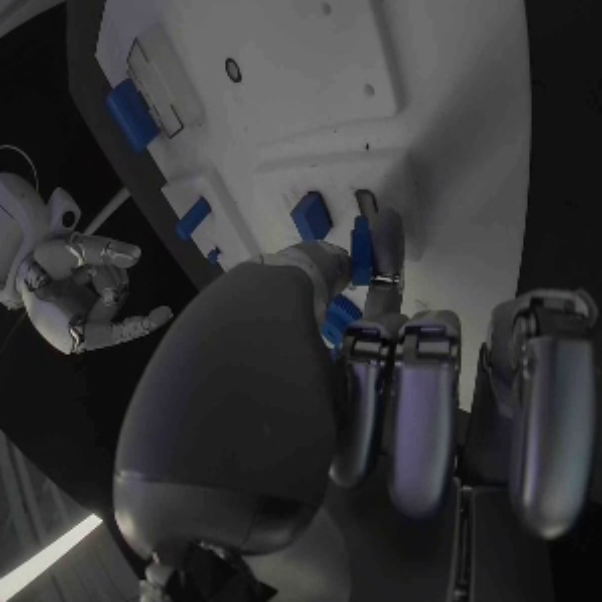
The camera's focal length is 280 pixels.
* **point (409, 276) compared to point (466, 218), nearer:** point (466, 218)
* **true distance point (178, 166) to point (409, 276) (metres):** 0.258
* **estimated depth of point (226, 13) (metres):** 0.103
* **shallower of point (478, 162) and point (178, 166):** point (478, 162)
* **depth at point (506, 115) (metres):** 0.071
